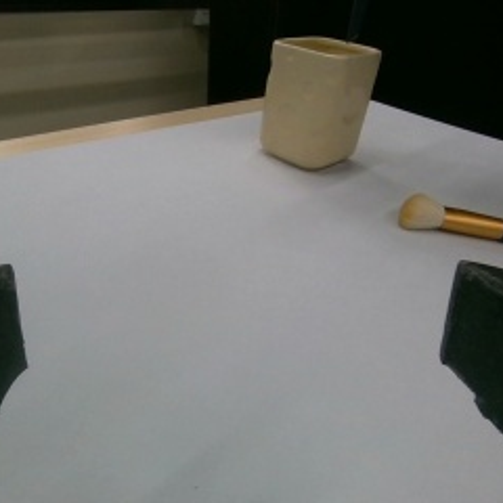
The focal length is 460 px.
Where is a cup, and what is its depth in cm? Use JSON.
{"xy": [323, 68], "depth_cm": 39.2}
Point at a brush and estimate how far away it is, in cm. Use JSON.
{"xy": [426, 214], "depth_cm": 35.7}
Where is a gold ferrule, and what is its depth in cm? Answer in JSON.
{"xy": [462, 223], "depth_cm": 35.6}
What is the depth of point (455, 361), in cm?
9.1
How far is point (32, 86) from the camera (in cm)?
150.0
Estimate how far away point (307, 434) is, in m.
0.20
